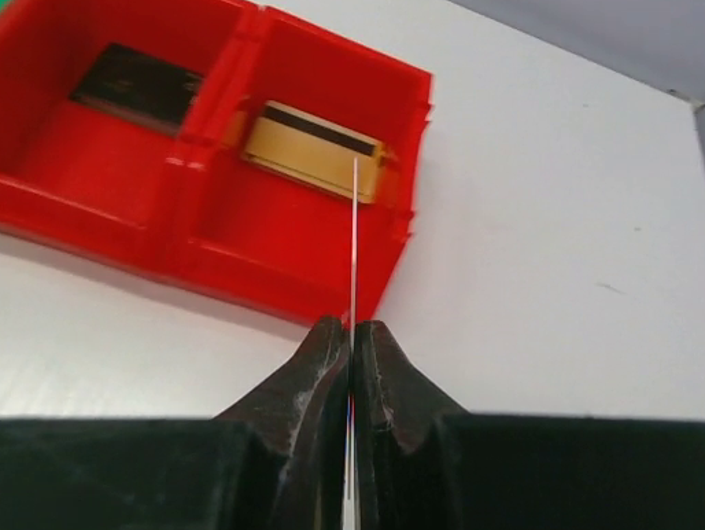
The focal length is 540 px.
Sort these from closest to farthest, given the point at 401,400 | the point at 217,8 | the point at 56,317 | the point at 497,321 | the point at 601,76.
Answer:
the point at 401,400, the point at 56,317, the point at 217,8, the point at 497,321, the point at 601,76

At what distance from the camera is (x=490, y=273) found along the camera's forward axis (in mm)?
393

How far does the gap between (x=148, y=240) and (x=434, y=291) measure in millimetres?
188

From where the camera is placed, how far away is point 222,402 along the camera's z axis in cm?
29.6

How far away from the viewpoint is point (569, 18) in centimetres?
56.8

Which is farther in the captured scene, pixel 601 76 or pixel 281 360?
pixel 601 76

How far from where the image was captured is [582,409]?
0.363 m

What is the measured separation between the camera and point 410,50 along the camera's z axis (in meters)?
0.488

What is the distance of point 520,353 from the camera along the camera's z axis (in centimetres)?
36.8

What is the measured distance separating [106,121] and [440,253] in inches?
9.62

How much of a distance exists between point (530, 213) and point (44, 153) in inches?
13.79

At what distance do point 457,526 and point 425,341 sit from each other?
12.89 inches

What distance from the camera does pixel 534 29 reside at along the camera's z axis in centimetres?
58.5

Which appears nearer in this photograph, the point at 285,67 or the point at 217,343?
the point at 217,343

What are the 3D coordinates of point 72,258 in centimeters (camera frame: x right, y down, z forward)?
(-16.1, -0.4, 31.0)

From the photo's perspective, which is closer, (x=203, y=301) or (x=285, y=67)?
(x=203, y=301)

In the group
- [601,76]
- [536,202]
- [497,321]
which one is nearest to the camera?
[497,321]

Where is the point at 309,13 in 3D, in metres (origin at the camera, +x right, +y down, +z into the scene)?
(-0.038, -0.222, 0.473)

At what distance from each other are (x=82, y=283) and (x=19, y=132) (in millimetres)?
100

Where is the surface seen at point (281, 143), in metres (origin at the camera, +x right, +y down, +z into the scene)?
(-0.049, -0.084, 0.375)

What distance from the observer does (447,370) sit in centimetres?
34.7

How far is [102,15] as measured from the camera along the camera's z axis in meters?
0.357

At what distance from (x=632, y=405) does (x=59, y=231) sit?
0.384m
